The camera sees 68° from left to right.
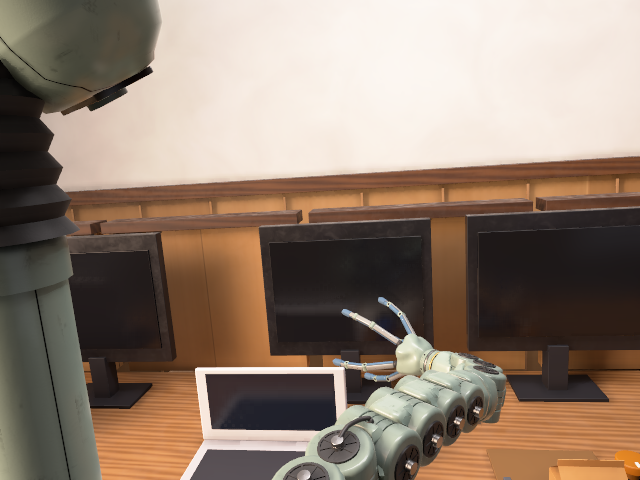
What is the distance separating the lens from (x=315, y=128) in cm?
227.9

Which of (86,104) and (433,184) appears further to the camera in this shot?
(433,184)

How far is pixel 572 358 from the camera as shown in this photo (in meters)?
1.633

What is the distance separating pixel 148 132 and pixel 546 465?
2.186 m

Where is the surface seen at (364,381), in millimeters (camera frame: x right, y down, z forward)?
(154, 491, 1632)

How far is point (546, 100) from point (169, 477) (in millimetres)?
2088

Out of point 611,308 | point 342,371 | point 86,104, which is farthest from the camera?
point 611,308

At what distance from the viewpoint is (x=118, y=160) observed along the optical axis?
244.0cm

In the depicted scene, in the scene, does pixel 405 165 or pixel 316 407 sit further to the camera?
pixel 405 165

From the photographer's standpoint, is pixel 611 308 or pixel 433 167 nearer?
pixel 611 308

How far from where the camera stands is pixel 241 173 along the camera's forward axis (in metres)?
2.368

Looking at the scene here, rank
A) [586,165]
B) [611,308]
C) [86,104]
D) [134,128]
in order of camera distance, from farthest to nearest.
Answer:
[134,128] → [586,165] → [611,308] → [86,104]

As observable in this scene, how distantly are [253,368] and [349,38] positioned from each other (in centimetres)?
159.9

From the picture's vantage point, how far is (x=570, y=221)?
1399 millimetres

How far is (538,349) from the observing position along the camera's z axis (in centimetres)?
148.3

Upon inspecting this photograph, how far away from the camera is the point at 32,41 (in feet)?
0.643

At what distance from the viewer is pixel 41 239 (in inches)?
8.83

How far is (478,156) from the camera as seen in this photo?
2.205 meters

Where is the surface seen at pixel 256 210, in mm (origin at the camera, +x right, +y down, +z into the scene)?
(-319, -148, 2363)

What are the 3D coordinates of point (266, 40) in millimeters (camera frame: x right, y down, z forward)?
(-254, -946, 2232)

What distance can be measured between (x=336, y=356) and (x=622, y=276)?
964 mm

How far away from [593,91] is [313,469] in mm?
2186

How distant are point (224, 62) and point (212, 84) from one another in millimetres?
120
